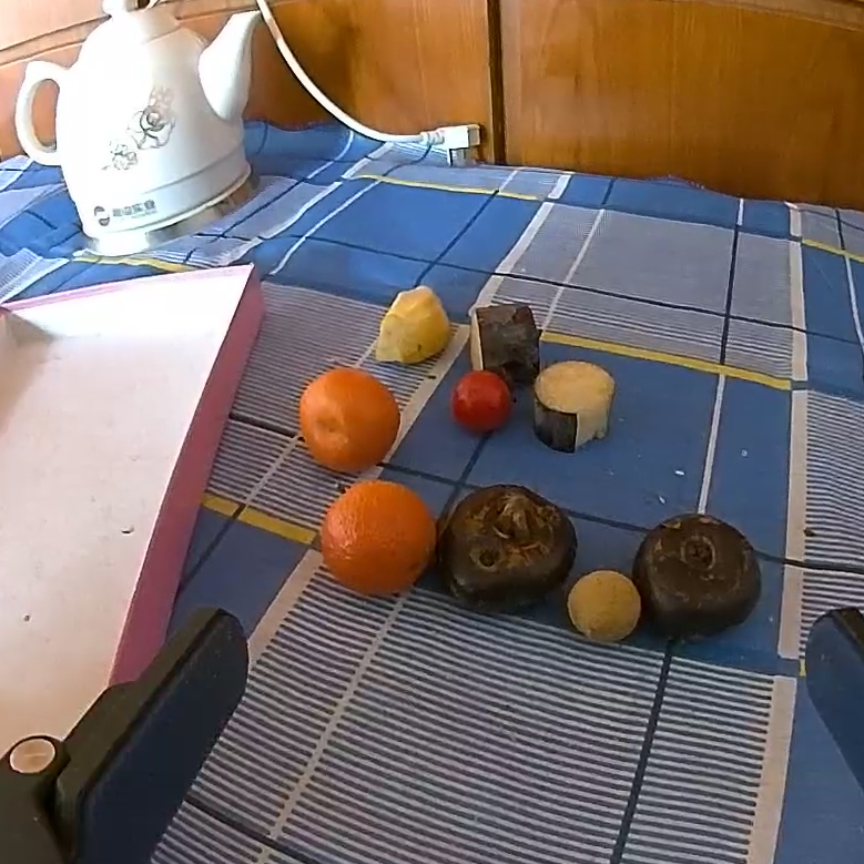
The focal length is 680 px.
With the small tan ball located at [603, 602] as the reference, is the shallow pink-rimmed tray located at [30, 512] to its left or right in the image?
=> left
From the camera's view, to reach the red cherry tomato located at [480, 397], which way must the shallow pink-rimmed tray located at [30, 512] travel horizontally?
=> right
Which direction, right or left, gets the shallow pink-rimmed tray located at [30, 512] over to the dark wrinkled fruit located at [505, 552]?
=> right
